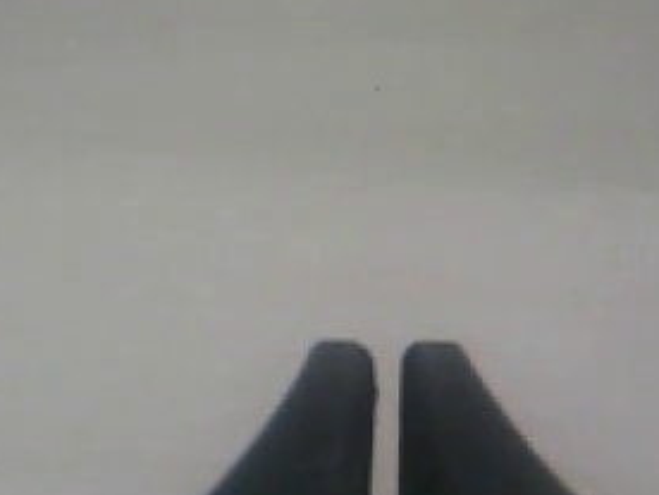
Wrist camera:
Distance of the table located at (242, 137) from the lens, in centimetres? 52.7 centimetres
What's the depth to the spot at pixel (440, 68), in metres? 0.557 metres
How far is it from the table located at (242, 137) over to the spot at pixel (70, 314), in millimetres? 127 millimetres
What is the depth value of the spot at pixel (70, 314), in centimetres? 43.9 centimetres
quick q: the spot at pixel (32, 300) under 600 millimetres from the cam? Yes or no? yes
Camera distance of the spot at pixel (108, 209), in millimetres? 494 millimetres
